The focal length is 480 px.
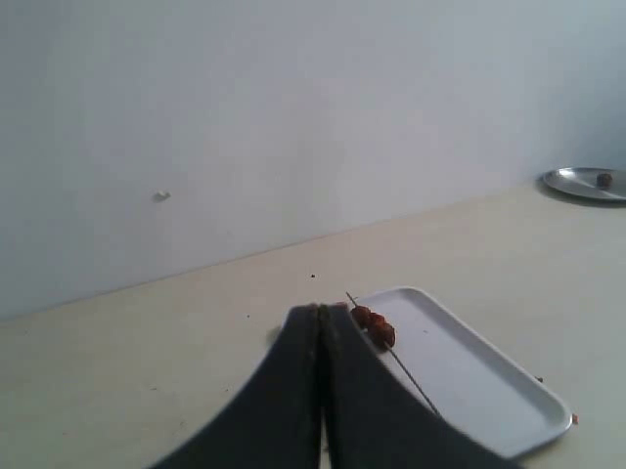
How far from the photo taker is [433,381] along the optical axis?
0.474m

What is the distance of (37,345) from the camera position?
22.16 inches

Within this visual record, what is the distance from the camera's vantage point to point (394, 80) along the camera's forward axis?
74.7cm

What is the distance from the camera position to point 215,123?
0.645m

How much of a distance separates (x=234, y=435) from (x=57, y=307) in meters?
0.666

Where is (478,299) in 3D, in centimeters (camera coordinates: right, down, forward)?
(21.2, 11.0, 61.2)

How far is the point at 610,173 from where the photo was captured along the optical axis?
1.019 meters

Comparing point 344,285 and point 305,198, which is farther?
point 305,198

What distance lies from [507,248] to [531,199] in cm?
24.3

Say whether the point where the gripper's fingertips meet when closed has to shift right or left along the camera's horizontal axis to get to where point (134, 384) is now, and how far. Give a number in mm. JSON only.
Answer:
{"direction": "left", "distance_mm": 180}

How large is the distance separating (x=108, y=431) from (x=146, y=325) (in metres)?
0.166

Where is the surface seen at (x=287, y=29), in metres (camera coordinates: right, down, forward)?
(-0.031, -0.241, 0.636)

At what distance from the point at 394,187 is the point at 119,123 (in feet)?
1.496

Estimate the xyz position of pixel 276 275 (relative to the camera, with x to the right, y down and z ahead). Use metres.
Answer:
(-0.050, 0.090, 0.695)

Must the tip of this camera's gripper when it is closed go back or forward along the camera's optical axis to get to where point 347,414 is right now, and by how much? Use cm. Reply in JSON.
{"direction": "back", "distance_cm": 4.8}

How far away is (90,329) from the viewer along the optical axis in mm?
588

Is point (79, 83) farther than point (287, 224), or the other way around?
point (287, 224)

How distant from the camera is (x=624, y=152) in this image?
1116 millimetres

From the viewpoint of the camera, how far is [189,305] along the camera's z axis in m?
0.629

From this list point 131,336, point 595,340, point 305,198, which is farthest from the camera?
point 305,198

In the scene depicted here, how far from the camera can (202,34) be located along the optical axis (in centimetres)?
59.2

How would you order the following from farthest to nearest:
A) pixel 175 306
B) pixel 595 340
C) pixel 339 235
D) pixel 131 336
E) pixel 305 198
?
pixel 339 235, pixel 305 198, pixel 175 306, pixel 131 336, pixel 595 340

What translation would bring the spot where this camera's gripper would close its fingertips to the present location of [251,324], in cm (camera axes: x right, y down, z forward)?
(-7.2, 10.3, 46.0)

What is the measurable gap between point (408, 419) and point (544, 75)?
0.960m

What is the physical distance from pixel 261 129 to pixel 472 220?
41.8cm

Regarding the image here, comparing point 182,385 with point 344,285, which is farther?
point 344,285

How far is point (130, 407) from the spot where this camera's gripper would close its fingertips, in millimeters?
412
